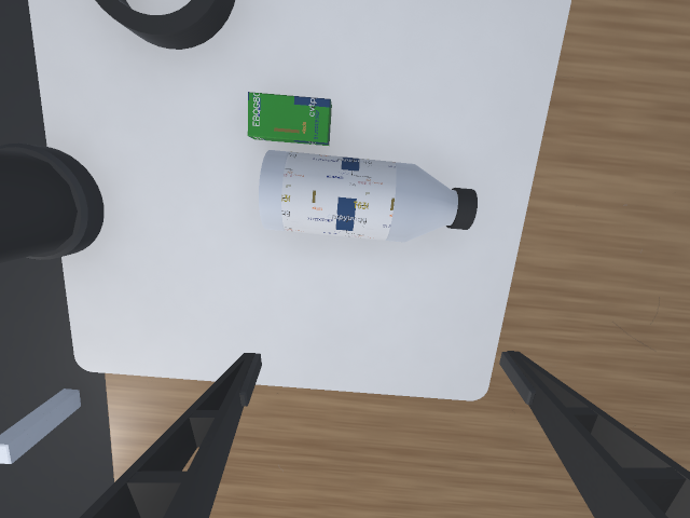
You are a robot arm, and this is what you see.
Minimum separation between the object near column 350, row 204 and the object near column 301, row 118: 1.0 cm
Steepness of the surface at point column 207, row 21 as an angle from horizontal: 89°
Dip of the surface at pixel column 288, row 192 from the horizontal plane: 2°
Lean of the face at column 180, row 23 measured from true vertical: 89°
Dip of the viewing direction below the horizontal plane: 77°
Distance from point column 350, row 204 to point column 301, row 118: 7.8 cm
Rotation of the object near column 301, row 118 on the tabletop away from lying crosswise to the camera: 5°
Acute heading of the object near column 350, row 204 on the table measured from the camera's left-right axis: 5°
